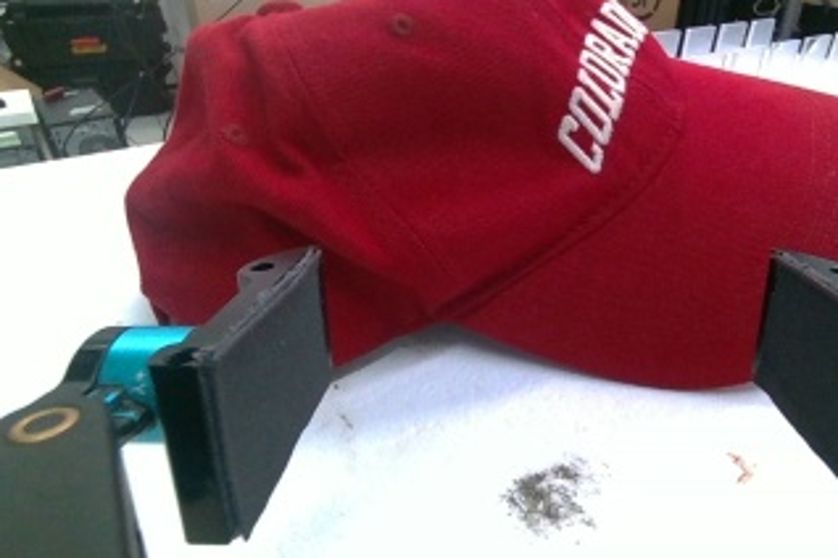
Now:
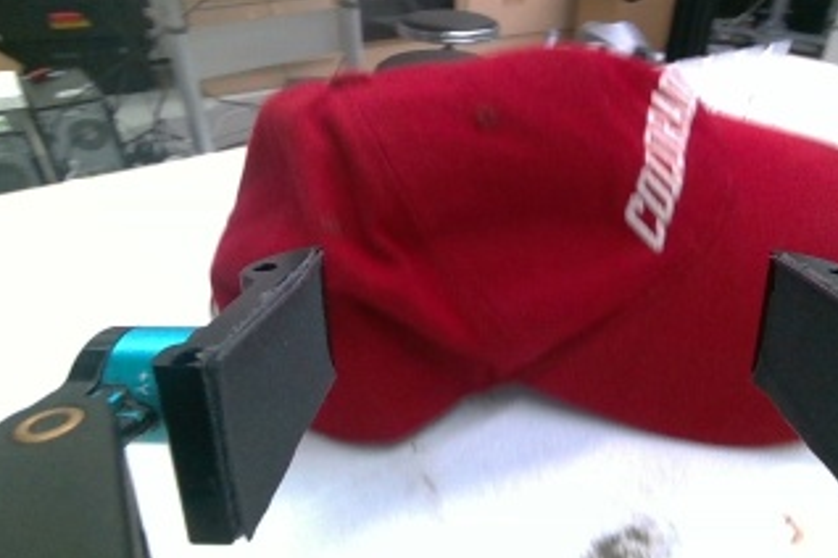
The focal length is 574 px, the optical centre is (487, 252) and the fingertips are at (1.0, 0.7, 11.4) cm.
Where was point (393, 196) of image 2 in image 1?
[300, 105]
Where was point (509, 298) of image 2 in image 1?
[433, 221]
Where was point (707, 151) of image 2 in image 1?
[652, 78]
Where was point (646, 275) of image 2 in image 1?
[583, 200]
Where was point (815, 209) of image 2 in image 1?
[772, 140]
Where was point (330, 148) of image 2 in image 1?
[242, 61]
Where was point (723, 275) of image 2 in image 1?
[669, 205]
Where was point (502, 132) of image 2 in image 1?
[418, 41]
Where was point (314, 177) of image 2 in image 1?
[222, 89]
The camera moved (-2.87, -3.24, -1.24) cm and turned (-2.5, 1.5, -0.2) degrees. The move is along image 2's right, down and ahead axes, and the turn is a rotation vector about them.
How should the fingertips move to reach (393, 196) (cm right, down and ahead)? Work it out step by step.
Match in image 1: (300, 105)
Lens distortion: small
Without the rotation = (300, 105) rotated by (2.5, -1.5, 0.2) degrees = (281, 76)
Shift in y = 76 - 196 = -120 px
Pixels from centre = 76 - 252 = -176 px
Depth = (focal length · move down - pixels from centre · move ahead) / shift = (574 · (-3.24) - (-176) · (-1.24)) / (-120) = (-1859.76 - 218.24) / (-120) = -2078 / (-120) = 17.3 cm
Right of the camera = (x - centre x) · depth / focal length = (393 - 487) · 17.3 / 574 = -2.8 cm
Down from the camera = (y - centre y) · depth / focal length = (196 - 252) · 17.3 / 574 = -1.7 cm
Offset = (right, down, depth) - fingertips = (-2.8, -1.7, 17.3) - (1.0, 0.7, 11.4) = (-3.8, -2.4, 5.9) cm
Between the fingers? no
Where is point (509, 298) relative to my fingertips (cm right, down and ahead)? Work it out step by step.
Match in image 1: (433, 221)
Lens distortion: small
Without the rotation = (433, 221) rotated by (2.5, -1.5, 0.2) degrees = (418, 195)
Shift in y = 195 - 298 = -103 px
Pixels from centre = 195 - 252 = -57 px
Depth = (focal length · move down - pixels from centre · move ahead) / shift = (574 · (-3.24) - (-57) · (-1.24)) / (-103) = (-1859.76 - 70.68) / (-103) = -1930.44 / (-103) = 18.7 cm
Right of the camera = (x - centre x) · depth / focal length = (509 - 487) · 18.7 / 574 = 0.7 cm
Down from the camera = (y - centre y) · depth / focal length = (298 - 252) · 18.7 / 574 = 1.5 cm
Offset = (right, down, depth) - fingertips = (0.7, 1.5, 18.7) - (1.0, 0.7, 11.4) = (-0.3, 0.8, 7.3) cm
Between the fingers? no
